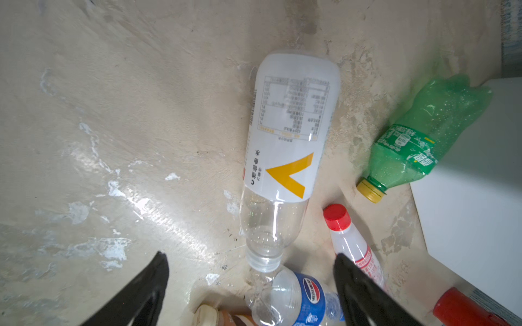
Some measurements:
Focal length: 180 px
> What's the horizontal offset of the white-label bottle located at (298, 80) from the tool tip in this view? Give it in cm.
Right: 3.3 cm.
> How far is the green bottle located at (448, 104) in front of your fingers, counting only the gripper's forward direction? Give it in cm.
13.5 cm.
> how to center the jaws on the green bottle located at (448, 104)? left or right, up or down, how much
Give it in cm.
Right: 21.6 cm and up: 4.7 cm.
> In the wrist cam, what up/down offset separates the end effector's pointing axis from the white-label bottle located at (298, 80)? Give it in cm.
Up: 7.6 cm.
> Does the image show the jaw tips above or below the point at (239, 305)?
Above.
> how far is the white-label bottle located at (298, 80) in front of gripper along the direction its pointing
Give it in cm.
6.9 cm.
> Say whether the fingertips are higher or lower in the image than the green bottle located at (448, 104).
Lower.
